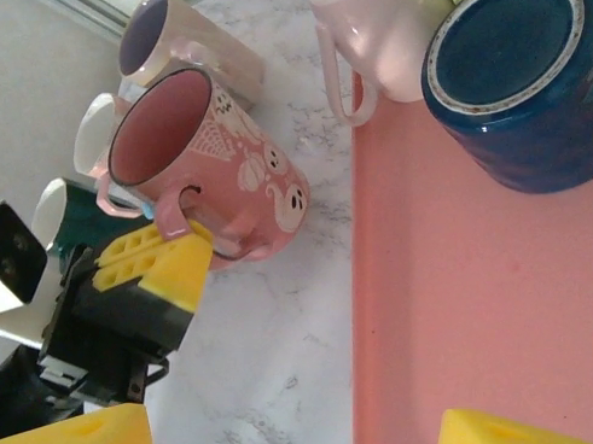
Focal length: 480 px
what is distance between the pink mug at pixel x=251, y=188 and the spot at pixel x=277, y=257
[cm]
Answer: 12.4 cm
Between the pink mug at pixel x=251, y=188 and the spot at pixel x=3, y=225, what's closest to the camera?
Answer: the spot at pixel x=3, y=225
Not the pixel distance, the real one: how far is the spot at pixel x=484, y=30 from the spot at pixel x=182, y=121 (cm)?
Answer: 19.1 cm
